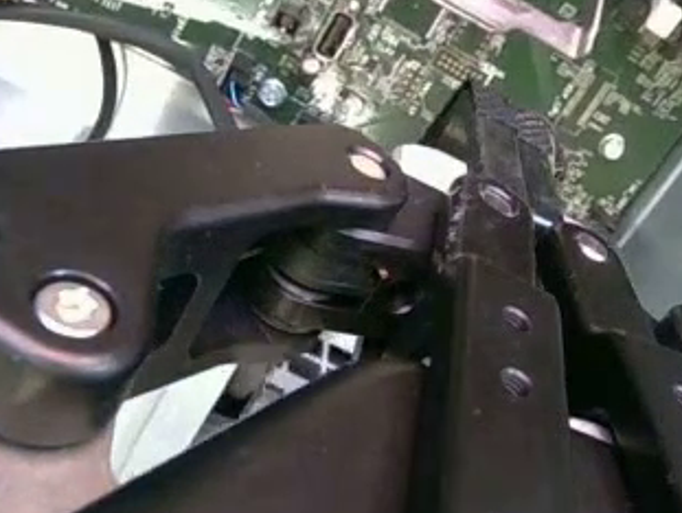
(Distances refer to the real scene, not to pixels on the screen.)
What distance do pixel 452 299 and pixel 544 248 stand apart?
0.131 ft

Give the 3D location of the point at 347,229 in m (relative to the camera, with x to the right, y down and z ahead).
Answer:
(0.001, -0.004, 0.111)

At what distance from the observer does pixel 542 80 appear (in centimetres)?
24.5

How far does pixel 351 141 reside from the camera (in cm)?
12.0

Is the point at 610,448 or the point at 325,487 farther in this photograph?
the point at 610,448

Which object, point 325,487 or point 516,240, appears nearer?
point 325,487

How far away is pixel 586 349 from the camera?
0.109 m

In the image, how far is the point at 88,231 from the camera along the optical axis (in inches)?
3.27

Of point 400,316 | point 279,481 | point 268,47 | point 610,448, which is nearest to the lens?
point 279,481

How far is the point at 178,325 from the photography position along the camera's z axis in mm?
101

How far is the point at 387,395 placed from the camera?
0.288 ft

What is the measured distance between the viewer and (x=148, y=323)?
7.7 centimetres

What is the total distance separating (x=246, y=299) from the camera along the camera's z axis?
0.379ft

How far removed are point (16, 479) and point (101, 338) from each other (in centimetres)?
1.2

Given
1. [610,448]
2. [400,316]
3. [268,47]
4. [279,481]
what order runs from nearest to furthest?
1. [279,481]
2. [610,448]
3. [400,316]
4. [268,47]

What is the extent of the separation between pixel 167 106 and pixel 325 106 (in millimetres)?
50

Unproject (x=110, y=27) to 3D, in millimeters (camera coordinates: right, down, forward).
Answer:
(-61, -61, 234)

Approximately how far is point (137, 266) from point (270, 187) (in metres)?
0.025

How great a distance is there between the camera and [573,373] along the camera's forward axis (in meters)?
0.110

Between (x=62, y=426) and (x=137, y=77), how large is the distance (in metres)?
0.205

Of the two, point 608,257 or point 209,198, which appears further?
point 608,257

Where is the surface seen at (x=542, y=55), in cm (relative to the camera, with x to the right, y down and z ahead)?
(5.8, -5.7, 24.1)

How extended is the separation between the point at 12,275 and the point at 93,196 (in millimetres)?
15
